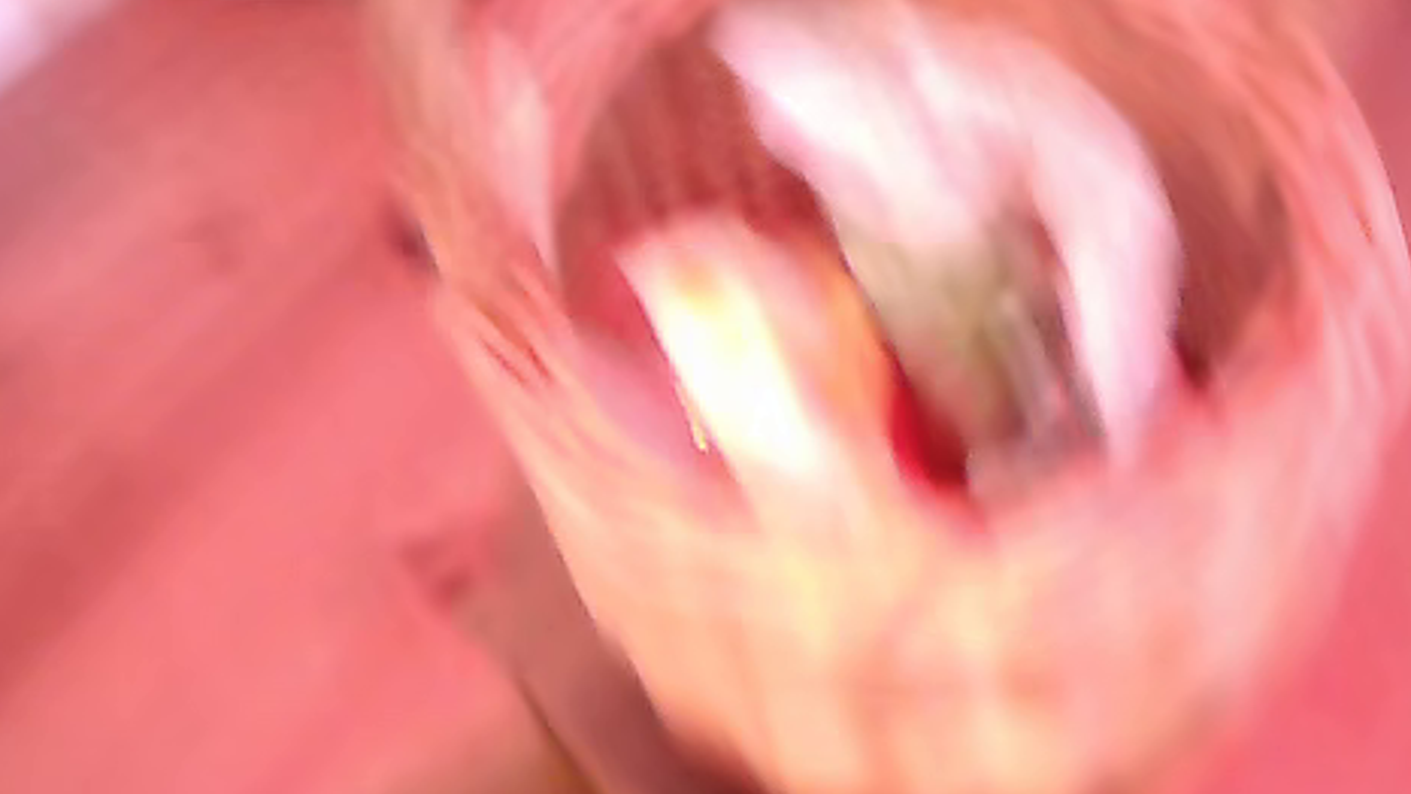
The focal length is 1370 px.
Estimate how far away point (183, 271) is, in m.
0.466
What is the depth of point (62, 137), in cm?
51.4
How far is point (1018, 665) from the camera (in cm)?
23.3
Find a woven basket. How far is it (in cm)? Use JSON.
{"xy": [955, 680], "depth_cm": 23.9}
